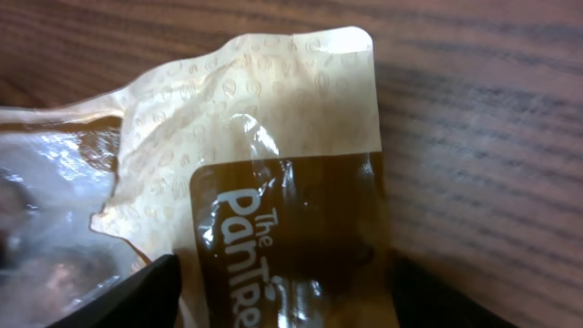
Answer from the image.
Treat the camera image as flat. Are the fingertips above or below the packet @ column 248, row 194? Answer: In the camera image, the fingertips are below the packet @ column 248, row 194.
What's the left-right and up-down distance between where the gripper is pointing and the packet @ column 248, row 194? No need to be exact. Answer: Shift it 13 mm left and 22 mm up.
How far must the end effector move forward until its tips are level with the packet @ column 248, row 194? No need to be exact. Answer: I'd say 11 mm.
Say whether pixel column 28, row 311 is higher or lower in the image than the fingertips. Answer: In the image, pixel column 28, row 311 appears lower than the fingertips.
